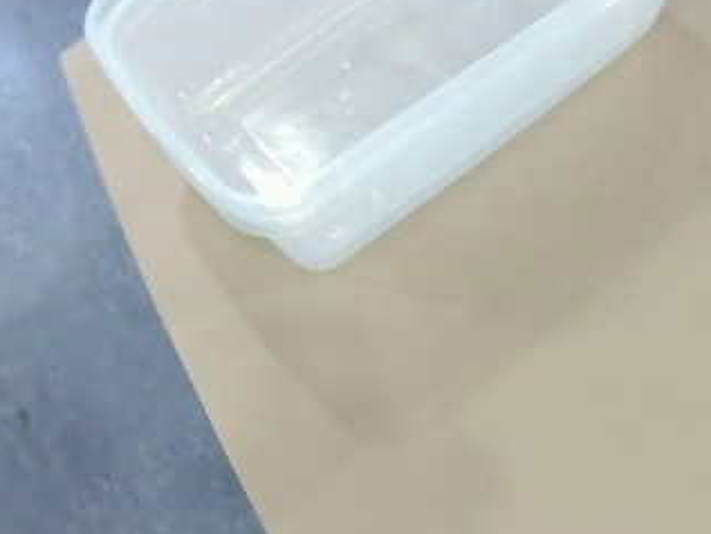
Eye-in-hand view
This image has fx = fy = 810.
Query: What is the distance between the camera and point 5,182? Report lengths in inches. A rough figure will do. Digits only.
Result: 69
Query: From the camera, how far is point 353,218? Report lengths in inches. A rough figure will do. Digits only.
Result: 17
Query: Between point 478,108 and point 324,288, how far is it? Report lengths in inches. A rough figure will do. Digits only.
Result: 5
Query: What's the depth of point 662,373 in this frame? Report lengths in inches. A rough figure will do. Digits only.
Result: 17
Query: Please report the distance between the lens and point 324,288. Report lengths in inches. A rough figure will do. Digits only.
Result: 19
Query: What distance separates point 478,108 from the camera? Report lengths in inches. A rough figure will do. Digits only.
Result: 16
